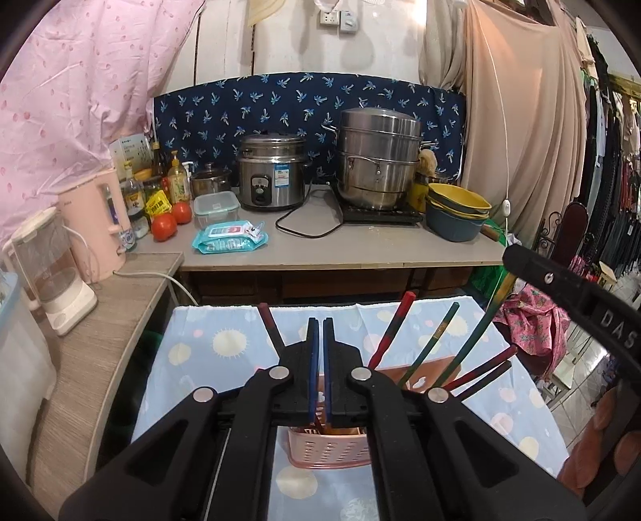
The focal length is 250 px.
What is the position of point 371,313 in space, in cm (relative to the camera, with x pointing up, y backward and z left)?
(-10.7, -47.8, -10.2)

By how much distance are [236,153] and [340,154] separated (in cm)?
51.9

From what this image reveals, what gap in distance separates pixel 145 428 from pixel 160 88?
1262 millimetres

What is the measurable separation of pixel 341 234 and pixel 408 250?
0.657 feet

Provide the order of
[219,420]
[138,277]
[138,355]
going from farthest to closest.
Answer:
[138,277]
[138,355]
[219,420]

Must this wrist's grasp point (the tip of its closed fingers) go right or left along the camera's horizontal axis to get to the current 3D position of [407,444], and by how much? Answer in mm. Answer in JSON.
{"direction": "right", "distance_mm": 22}

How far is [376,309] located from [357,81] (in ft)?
2.98

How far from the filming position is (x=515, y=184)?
93.4 centimetres

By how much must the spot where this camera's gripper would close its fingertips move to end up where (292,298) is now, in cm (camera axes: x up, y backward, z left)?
(-8.6, -63.3, 8.9)

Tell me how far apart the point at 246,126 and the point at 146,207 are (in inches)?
20.62

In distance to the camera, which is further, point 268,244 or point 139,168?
point 139,168

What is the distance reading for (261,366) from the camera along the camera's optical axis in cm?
35.4

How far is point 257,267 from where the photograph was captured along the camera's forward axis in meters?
0.57

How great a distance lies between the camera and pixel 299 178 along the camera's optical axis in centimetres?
81.2

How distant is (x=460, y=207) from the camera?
2.125 ft

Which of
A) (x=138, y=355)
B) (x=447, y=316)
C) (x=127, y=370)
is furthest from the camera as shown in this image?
(x=138, y=355)

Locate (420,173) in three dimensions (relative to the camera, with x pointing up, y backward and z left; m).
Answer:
(0.336, -0.858, -0.386)

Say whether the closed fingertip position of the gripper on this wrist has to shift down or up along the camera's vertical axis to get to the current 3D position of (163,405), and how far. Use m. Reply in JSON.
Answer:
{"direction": "down", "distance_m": 0.181}

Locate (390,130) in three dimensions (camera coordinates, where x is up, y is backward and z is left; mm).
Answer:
(379, -630, -202)

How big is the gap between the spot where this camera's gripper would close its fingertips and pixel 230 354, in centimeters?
30.2

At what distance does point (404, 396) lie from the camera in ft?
0.23

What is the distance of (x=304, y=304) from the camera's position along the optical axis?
0.78 m

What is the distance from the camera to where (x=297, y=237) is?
690 millimetres

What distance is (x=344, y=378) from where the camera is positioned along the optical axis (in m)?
0.08

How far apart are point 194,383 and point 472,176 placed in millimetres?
1253

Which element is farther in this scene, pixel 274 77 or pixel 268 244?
pixel 274 77

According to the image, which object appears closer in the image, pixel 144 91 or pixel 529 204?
pixel 144 91
